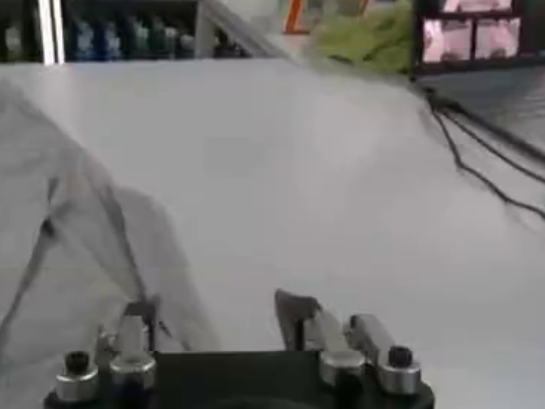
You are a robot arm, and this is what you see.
[INFO] the spot at pixel column 107, row 121 or the spot at pixel column 346, row 109 nearer camera: spot at pixel column 107, row 121
[INFO] the spot at pixel column 85, row 321 or the spot at pixel column 287, row 283 nearer camera: spot at pixel column 85, row 321
[INFO] the spot at pixel column 9, row 231 or the spot at pixel column 25, row 174 nearer camera: spot at pixel column 9, row 231
[INFO] depth reading for the spot at pixel column 226, row 321 (m): 0.31
[INFO] Distance (the spot at pixel column 107, row 121, the spot at pixel column 346, row 109) (m): 0.30
